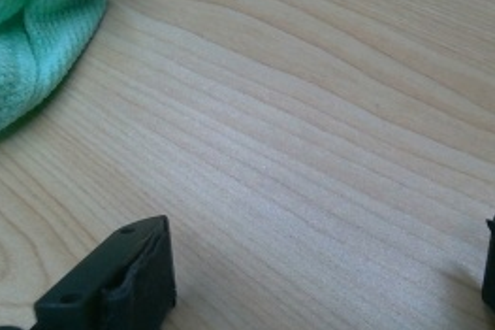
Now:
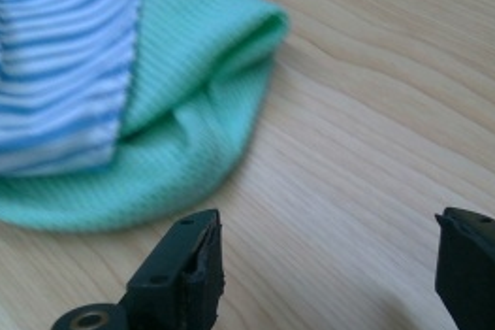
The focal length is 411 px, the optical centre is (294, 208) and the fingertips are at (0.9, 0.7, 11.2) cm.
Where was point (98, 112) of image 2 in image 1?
out of view
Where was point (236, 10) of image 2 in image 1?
out of view
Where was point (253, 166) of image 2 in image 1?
[71, 101]
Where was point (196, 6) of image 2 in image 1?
out of view
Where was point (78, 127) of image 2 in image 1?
out of view
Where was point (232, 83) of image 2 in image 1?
[54, 20]
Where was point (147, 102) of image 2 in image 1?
out of view
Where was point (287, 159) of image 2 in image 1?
[109, 92]
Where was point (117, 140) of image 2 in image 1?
out of view
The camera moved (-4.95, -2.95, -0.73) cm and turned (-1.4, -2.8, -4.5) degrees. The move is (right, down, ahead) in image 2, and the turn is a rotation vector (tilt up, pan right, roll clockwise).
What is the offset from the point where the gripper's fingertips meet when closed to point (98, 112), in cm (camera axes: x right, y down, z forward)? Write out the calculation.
In image 1: out of view, so can't triangulate
Depth by eye ≈ 13.3 cm
Right of the camera = (x − centre x) × depth ÷ focal length = (98 − 294) × 13.3 ÷ 411 = -6.3 cm
Down from the camera = (y − centre y) × depth ÷ focal length = (112 − 208) × 13.3 ÷ 411 = -3.1 cm
Offset = (right, down, depth) − fingertips = (-6.3, -3.1, 13.3) − (0.9, 0.7, 11.2) = (-7.2, -3.8, 2.1) cm
If I closed now, would that point be between the fingertips? no
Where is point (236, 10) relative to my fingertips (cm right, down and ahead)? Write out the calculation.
In image 1: out of view, so can't triangulate
Depth by eye ≈ 14.4 cm
Right of the camera = (x − centre x) × depth ÷ focal length = (236 − 294) × 14.4 ÷ 411 = -2.0 cm
Down from the camera = (y − centre y) × depth ÷ focal length = (10 − 208) × 14.4 ÷ 411 = -6.9 cm
Offset = (right, down, depth) − fingertips = (-2.0, -6.9, 14.4) − (0.9, 0.7, 11.2) = (-2.9, -7.6, 3.2) cm
If I closed now, would that point be between the fingertips? no
